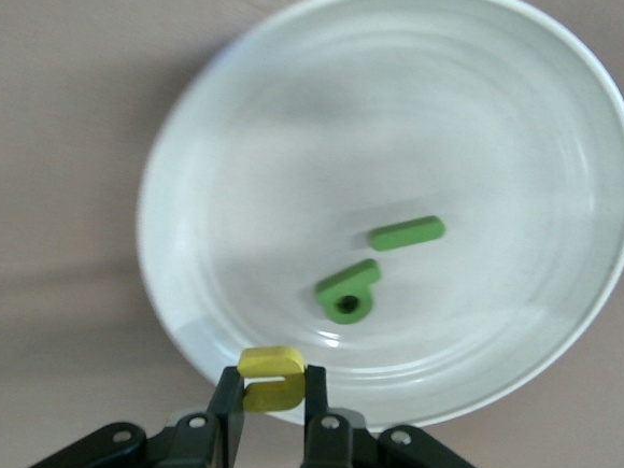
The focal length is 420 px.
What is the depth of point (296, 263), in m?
0.194
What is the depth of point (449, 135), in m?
0.169
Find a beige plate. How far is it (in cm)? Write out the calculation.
Location: (473, 110)
Opposite edges: (163, 130), (623, 266)
Size in the image = sqrt((623 - 163)^2 + (266 - 130)^2) = 480 px
Actual size: about 18.9 cm
Distance from the camera = focal length * actual size / size in the image = 420 * 18.9 / 480 = 16.5 cm
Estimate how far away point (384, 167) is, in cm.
17.5
